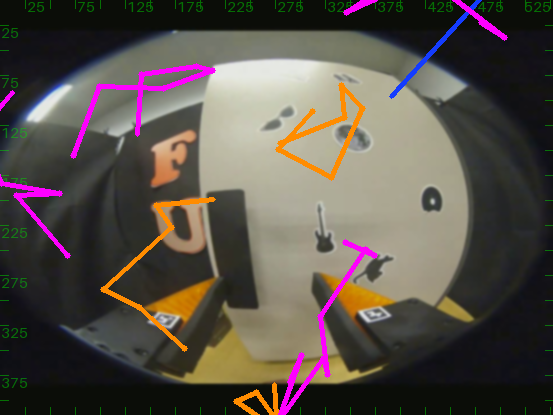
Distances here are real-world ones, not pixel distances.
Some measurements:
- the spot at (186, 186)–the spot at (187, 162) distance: 121 millimeters.
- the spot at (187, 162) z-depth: 721 millimeters.
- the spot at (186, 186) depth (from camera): 725 millimeters.
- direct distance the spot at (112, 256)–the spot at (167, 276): 354 millimeters.
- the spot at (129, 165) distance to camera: 769 millimeters.
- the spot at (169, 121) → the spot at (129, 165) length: 350 millimeters.
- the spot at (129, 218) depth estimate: 763 millimeters.
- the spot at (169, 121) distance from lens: 747 millimeters.
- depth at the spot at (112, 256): 684 millimeters.
